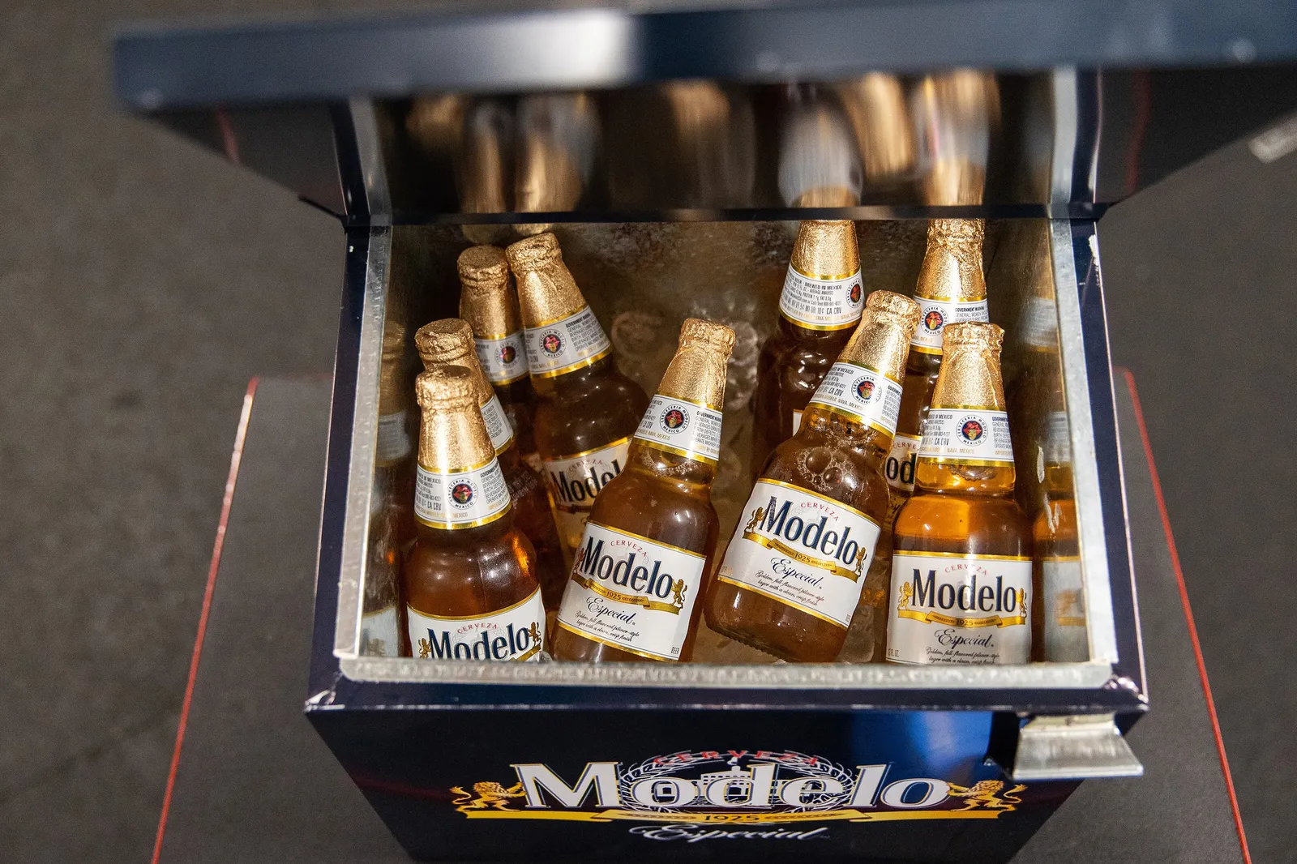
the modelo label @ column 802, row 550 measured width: 59 mm.
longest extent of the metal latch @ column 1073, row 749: 47 mm.
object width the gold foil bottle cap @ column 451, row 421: 28 mm.
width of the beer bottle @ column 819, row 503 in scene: 60 mm.
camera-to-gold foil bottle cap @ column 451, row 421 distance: 676 mm.
